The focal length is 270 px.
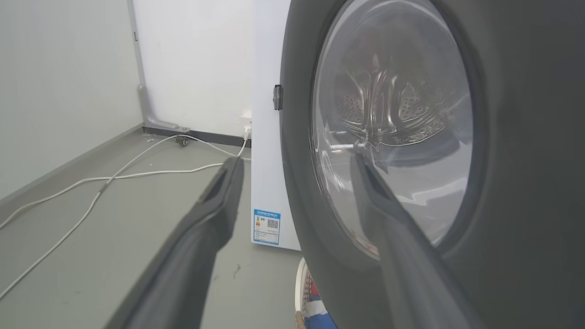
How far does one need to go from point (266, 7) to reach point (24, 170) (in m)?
0.893

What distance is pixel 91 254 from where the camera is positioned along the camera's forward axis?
74.1 centimetres

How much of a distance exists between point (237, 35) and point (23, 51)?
2.123 ft

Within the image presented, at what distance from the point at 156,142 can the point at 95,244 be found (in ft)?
2.005

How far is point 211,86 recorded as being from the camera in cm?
118.3

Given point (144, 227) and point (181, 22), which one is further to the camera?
point (181, 22)

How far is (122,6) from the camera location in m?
1.019

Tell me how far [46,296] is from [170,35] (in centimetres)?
95.3

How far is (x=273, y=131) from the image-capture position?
1.849ft

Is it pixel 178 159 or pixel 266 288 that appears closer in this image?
pixel 266 288

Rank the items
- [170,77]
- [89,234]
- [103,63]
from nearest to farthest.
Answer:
[89,234] < [103,63] < [170,77]

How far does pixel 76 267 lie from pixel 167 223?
0.760 feet

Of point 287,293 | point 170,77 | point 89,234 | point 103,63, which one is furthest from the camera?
point 170,77

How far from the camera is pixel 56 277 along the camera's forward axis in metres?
0.678

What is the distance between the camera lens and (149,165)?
1.120 metres

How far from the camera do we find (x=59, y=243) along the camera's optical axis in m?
0.762

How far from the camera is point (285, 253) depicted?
0.765 meters

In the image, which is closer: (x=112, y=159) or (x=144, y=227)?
(x=144, y=227)

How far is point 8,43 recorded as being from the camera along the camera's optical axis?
68.9 cm

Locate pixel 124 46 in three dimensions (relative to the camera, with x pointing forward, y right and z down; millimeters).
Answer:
(1078, -680, -476)

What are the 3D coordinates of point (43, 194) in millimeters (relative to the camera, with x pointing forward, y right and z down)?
(923, -834, 102)

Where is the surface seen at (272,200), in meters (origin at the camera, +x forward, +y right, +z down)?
(0.667, -0.050, 0.086)

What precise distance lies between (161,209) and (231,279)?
1.195 ft
